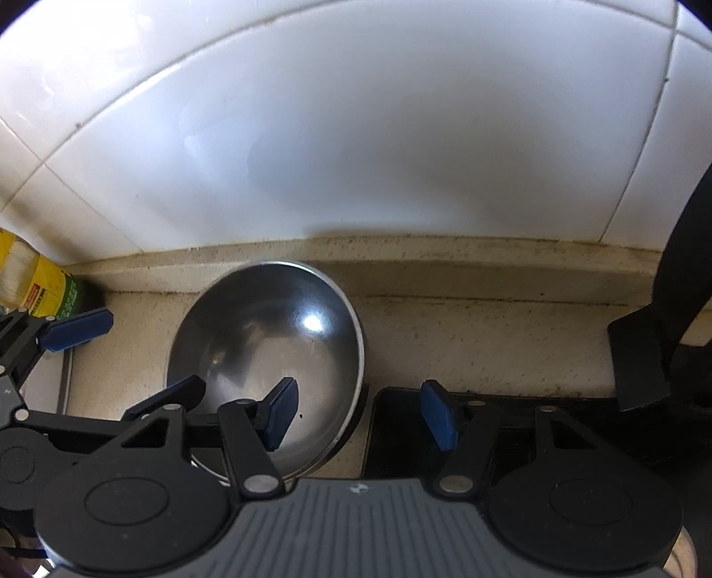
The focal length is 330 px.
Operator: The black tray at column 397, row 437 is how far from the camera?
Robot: about 17.0cm
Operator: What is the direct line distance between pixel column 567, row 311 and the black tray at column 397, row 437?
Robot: about 12.7cm
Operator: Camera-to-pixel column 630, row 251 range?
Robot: about 13.7cm
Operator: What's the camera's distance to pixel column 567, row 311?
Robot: about 17.6cm
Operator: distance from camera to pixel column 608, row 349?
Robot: about 15.9cm
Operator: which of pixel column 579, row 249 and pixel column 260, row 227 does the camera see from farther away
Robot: pixel column 260, row 227
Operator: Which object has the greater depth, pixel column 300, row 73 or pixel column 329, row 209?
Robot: pixel column 329, row 209
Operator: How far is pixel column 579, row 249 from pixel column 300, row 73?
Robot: about 15.7cm
